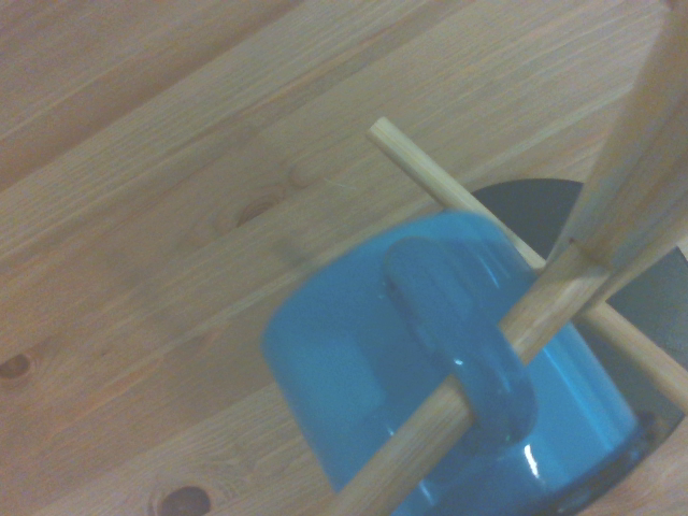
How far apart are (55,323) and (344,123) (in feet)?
0.705

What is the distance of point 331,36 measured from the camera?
1.288 feet

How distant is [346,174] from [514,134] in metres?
0.096

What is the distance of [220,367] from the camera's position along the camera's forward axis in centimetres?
37.6

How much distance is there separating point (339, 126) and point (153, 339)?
6.59 inches

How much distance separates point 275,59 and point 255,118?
1.52 inches

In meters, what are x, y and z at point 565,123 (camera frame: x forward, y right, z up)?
(0.355, 0.122, 0.078)

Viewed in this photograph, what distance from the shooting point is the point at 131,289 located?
1.297 ft

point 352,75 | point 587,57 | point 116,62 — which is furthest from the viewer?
point 116,62

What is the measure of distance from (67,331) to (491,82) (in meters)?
0.292

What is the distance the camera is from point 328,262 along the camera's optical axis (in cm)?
37.2

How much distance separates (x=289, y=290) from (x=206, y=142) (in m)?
0.108

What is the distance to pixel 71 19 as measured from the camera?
1.425 ft

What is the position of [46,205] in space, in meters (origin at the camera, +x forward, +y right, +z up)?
(0.417, -0.187, 0.038)

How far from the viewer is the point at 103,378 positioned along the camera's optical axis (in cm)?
39.0

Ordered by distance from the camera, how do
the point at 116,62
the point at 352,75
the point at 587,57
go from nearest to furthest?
the point at 587,57 → the point at 352,75 → the point at 116,62

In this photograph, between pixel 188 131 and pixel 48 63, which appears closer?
pixel 188 131

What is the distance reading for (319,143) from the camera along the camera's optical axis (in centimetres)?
38.4

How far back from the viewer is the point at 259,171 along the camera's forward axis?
390mm

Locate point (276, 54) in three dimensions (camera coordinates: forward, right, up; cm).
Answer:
(39.9, -3.9, 12.9)

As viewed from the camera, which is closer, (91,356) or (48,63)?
(91,356)

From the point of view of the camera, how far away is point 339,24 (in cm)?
39.3

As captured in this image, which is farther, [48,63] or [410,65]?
[48,63]
